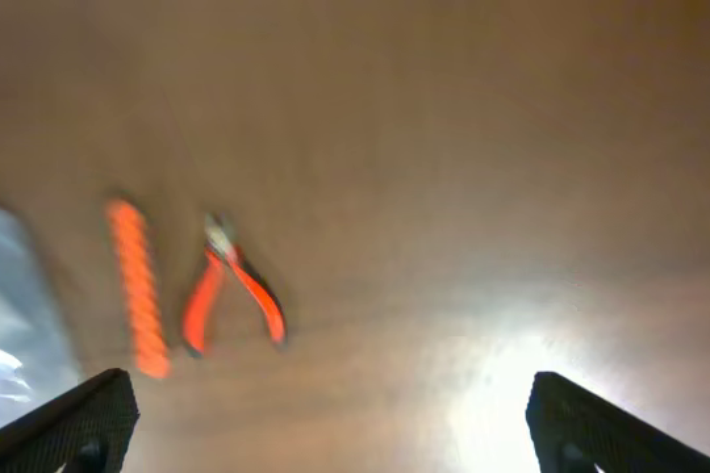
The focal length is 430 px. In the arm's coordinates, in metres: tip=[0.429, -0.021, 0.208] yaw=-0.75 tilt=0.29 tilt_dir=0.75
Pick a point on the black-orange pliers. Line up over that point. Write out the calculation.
Black-orange pliers: pixel (222, 255)
Spot straight below the gripper: (321, 241)
Error right in the image ≈ -0.070 m
Error up in the image ≈ -0.011 m
Image right, in the arm's axes = (cos(yaw), sin(yaw)) = (cos(-0.75), sin(-0.75)) = (0.732, -0.682)
Image up, in the arm's axes = (-sin(yaw), cos(yaw)) = (0.682, 0.732)
Move = error right * image right + error up * image up = -0.070 * (0.732, -0.682) + (-0.011) * (0.682, 0.732) = (-0.059, 0.040) m
New position = tip + move = (0.429, -0.021) + (-0.059, 0.040) = (0.370, 0.019) m
Distance to move = sqrt((-0.059)^2 + 0.040^2) = 0.071 m
Lined up before the move (within 0.02 m)? 0.071 >= 0.02, so no
